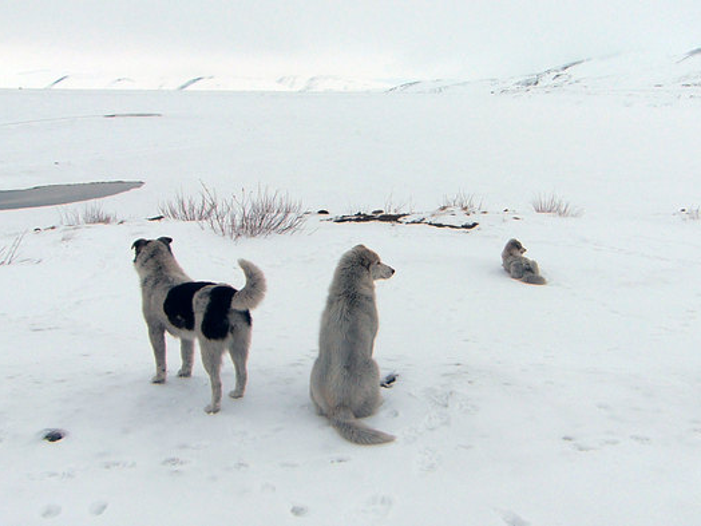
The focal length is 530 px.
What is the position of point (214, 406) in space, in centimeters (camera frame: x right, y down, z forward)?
(-92, 98, 370)

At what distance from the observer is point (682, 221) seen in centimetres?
1161

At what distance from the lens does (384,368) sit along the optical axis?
4650 mm

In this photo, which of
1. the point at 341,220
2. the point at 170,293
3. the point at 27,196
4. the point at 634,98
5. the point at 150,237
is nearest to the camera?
the point at 170,293

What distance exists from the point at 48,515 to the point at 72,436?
842mm

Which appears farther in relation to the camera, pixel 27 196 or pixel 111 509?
pixel 27 196

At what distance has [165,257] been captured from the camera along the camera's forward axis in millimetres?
4260

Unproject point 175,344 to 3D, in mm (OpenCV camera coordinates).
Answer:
(-1726, 812, 5410)

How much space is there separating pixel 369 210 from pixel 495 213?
4.29m

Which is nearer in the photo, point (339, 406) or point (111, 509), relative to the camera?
point (111, 509)

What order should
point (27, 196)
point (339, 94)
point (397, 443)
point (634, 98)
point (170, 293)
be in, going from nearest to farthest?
1. point (397, 443)
2. point (170, 293)
3. point (27, 196)
4. point (634, 98)
5. point (339, 94)

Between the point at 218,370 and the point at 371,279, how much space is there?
48.1 inches

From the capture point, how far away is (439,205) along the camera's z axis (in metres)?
16.1

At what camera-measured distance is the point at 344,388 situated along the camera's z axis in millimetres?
3454

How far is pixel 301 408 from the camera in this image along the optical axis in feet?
12.5

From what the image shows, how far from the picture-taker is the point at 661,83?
175ft

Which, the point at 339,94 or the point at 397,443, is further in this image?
the point at 339,94

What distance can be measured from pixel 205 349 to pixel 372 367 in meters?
1.13

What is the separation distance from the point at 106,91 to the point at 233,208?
37.1 meters

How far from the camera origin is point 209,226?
1074 centimetres

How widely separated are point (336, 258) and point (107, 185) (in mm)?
12590

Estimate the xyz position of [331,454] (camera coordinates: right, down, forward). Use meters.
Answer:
(-0.11, 1.13, 3.14)

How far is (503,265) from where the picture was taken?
8.42 meters
